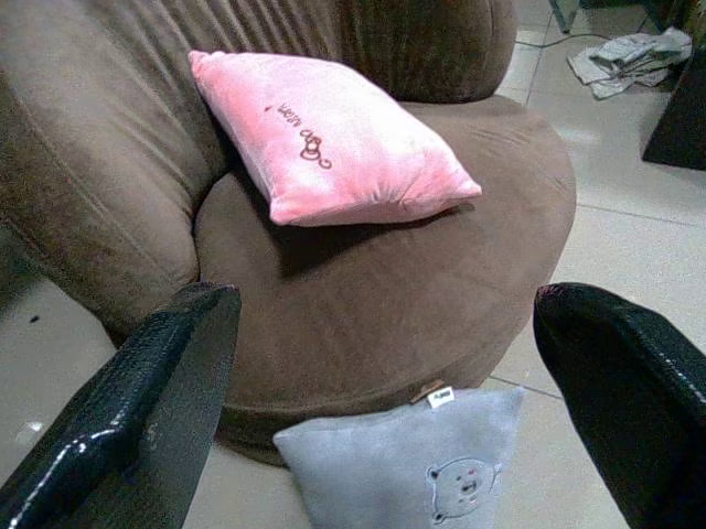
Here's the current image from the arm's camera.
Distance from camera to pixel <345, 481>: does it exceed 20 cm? Yep.
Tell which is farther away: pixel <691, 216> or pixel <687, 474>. Pixel <691, 216> is the farther one.
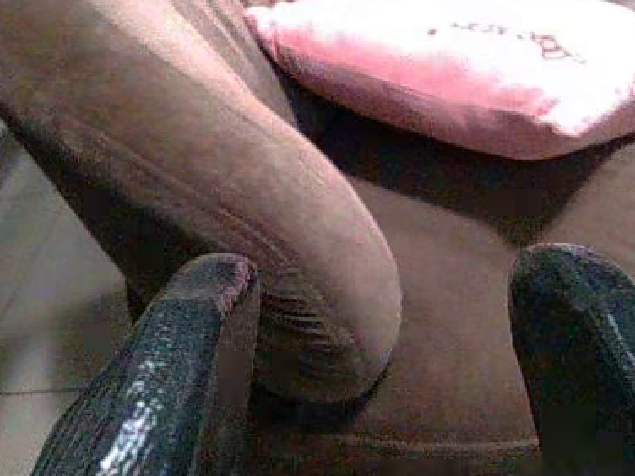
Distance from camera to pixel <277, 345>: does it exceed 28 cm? Yep.
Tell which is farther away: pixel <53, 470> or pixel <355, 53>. Pixel <355, 53> is the farther one.
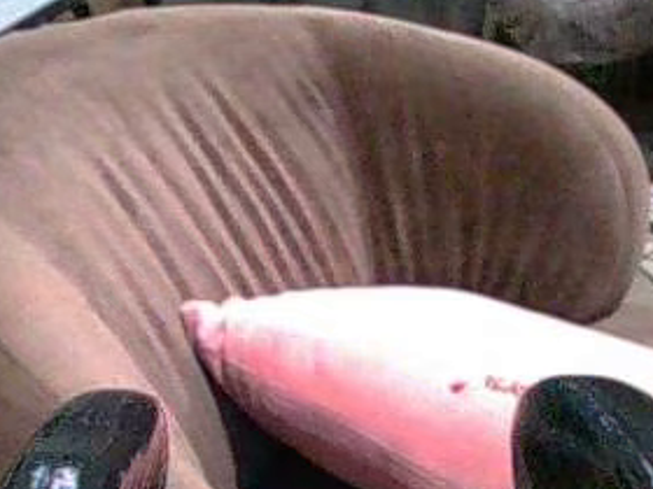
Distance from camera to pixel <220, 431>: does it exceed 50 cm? Yep.
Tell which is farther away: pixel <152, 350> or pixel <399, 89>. Pixel <399, 89> is the farther one.
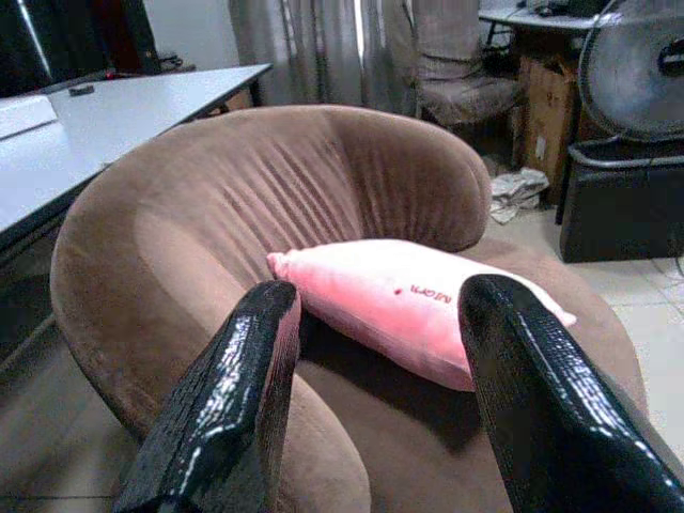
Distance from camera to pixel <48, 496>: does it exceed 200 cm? Nope.
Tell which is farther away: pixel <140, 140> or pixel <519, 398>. Pixel <140, 140> is the farther one.
